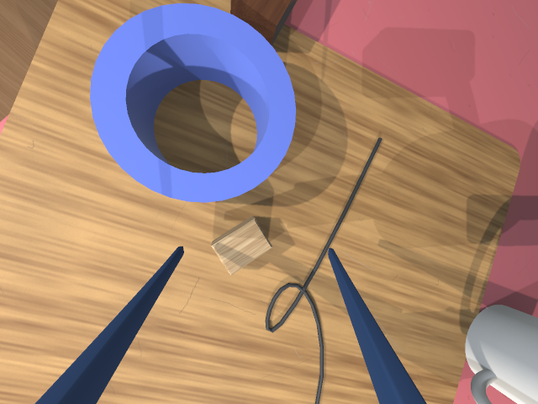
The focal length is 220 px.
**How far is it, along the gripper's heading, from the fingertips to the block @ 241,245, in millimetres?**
Estimated 22 millimetres.

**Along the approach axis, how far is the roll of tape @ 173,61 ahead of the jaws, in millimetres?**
Close to 49 millimetres.

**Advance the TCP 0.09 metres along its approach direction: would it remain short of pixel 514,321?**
no

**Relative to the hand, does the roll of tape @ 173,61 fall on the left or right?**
Pretty sure it's left.

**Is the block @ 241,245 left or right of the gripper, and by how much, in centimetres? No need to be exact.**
Around 1 centimetre left.

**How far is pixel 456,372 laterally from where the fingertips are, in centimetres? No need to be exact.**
Probably 19 centimetres right.

